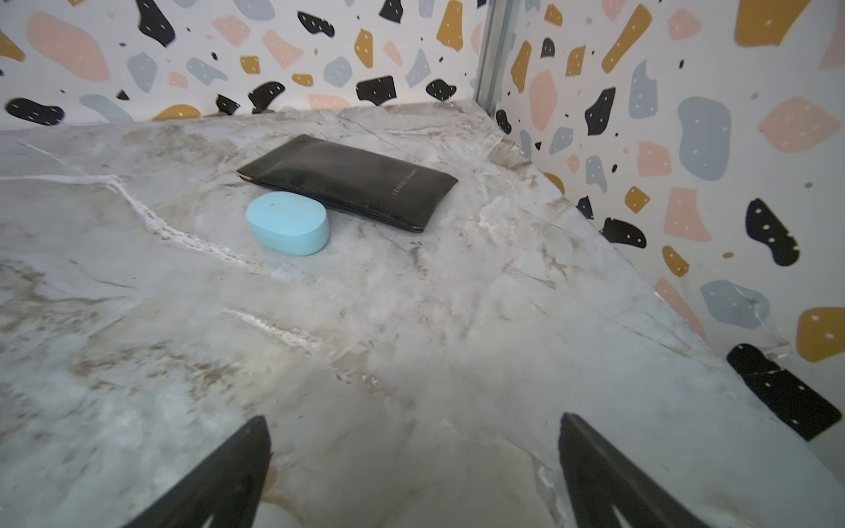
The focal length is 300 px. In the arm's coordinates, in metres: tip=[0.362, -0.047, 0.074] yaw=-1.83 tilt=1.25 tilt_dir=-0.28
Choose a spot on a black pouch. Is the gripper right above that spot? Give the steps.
Black pouch: at (362, 182)
Spot straight below the gripper: (410, 478)
Error right in the picture ≈ -0.045 m
Error up in the picture ≈ 0.181 m
Picture right, in the arm's axes = (cos(yaw), sin(yaw)) = (cos(-1.83), sin(-1.83)) = (-0.256, -0.967)
Picture up, in the arm's axes = (-sin(yaw), cos(yaw)) = (0.967, -0.256)
Move = error right · picture right + error up · picture up = -0.045 · (-0.256, -0.967) + 0.181 · (0.967, -0.256) = (0.187, -0.003) m
Target = tip + move = (0.362, -0.047) + (0.187, -0.003) = (0.549, -0.050) m
Length of the move = √(0.187² + (-0.003)²) = 0.187 m
Lined up (within 0.02 m)? 0.187 ≥ 0.02, so no
